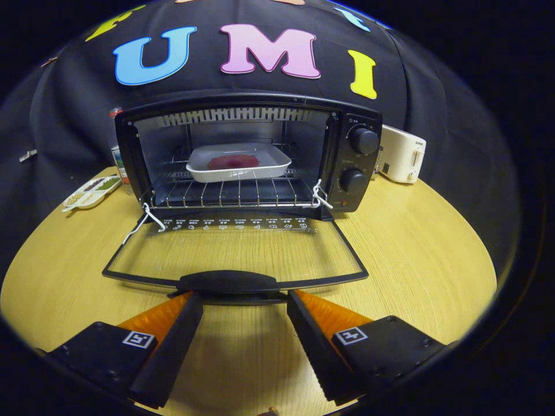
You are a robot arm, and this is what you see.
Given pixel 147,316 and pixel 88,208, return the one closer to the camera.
Pixel 147,316

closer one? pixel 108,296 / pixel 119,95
Pixel 108,296

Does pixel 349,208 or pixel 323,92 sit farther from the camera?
Pixel 323,92

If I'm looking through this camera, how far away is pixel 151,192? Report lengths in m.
Around 0.211 metres

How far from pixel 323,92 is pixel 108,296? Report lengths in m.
Around 0.824 metres

